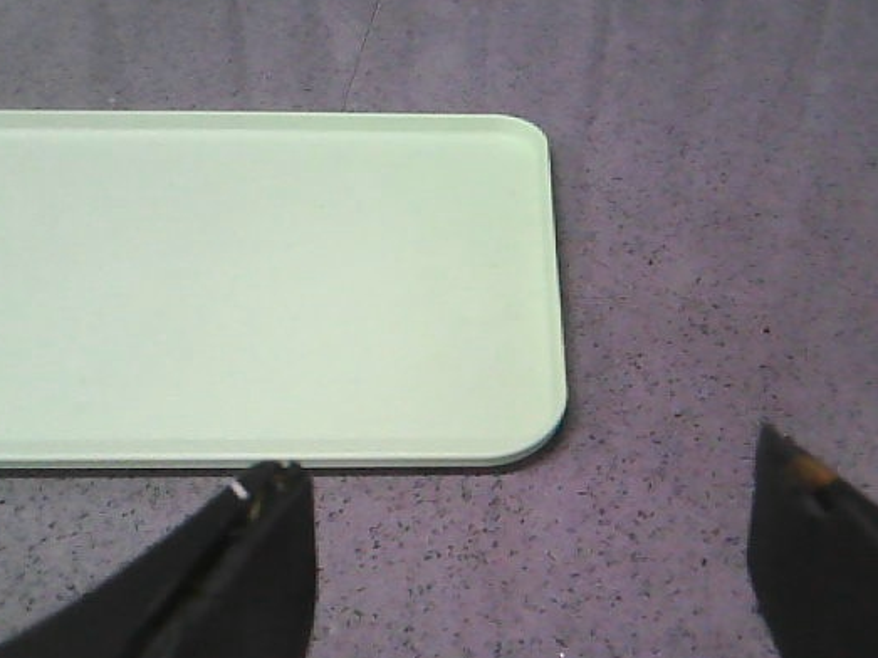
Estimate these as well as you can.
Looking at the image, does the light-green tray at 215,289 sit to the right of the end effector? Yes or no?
no
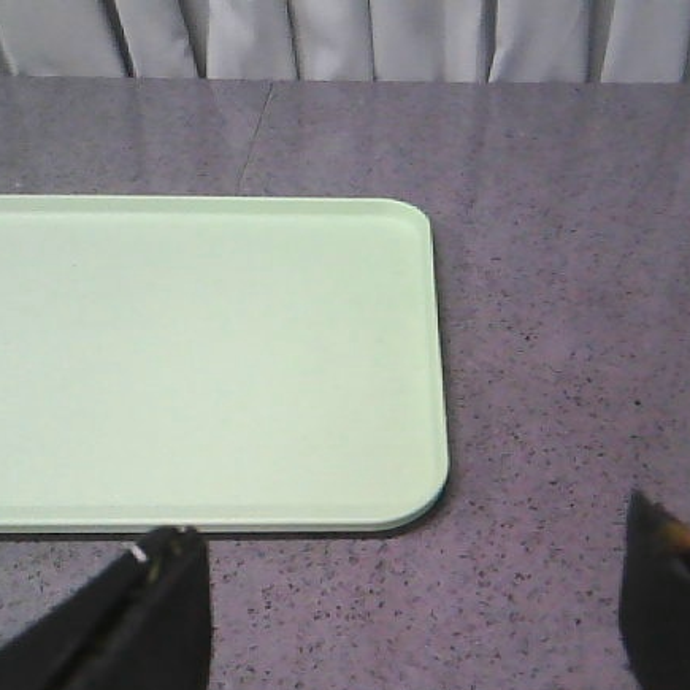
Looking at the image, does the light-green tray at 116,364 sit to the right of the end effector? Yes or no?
no
